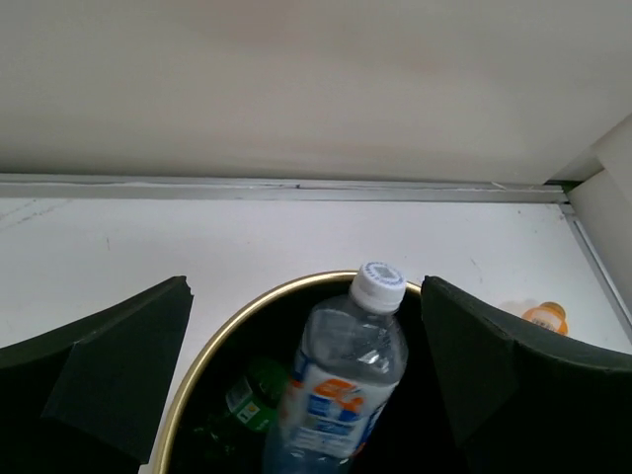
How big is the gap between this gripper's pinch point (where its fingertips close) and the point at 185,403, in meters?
0.095

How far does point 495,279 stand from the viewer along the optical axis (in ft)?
2.056

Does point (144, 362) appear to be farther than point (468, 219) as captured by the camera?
No

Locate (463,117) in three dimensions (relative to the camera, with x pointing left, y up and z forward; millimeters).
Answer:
(-217, 188, 576)

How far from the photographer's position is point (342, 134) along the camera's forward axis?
564 mm

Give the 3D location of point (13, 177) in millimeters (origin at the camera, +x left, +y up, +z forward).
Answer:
(391, 83, 489)

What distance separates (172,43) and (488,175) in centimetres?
58.4

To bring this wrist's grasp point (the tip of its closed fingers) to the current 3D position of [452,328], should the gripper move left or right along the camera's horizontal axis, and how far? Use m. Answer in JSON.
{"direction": "right", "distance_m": 0.046}

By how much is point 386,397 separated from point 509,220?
1.876 ft

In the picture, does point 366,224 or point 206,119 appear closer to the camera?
point 206,119

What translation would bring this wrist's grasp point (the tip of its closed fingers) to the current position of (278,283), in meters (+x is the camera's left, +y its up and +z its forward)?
(0.047, -0.039, 0.368)

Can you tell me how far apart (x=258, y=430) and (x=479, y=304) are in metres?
0.288

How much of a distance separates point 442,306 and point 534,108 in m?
0.592

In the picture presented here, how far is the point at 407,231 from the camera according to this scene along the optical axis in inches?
24.50

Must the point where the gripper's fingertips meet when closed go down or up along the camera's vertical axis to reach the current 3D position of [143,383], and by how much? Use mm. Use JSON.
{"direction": "down", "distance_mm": 25}

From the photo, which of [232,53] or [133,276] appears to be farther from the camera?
[133,276]

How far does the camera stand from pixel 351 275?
0.249m

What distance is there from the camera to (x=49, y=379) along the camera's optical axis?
0.240 feet

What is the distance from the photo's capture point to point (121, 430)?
99 millimetres

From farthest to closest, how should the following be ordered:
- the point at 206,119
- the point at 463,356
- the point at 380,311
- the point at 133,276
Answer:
the point at 206,119 > the point at 133,276 > the point at 380,311 > the point at 463,356

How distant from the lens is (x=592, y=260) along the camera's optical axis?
2.378 feet

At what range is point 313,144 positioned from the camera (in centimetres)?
57.1

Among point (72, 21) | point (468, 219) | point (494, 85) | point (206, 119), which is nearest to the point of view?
point (72, 21)

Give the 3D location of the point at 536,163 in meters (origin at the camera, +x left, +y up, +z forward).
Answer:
(-0.411, 0.149, 0.723)

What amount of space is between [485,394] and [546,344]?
0.072ft

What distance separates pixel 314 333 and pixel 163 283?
0.394 feet

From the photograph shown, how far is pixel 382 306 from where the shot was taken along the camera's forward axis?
0.222 meters
